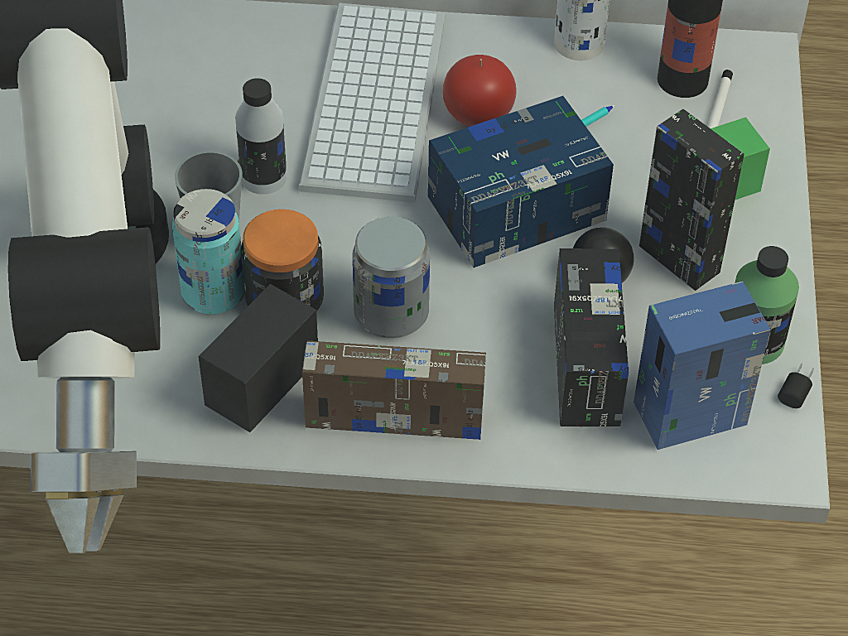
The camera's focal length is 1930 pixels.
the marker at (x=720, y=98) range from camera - 7.3 ft
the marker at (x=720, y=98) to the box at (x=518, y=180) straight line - 1.1 ft
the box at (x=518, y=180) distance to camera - 6.7 ft
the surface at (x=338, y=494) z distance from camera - 9.7 ft
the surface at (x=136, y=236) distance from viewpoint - 5.2 ft
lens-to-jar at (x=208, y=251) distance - 6.4 ft
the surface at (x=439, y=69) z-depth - 7.4 ft
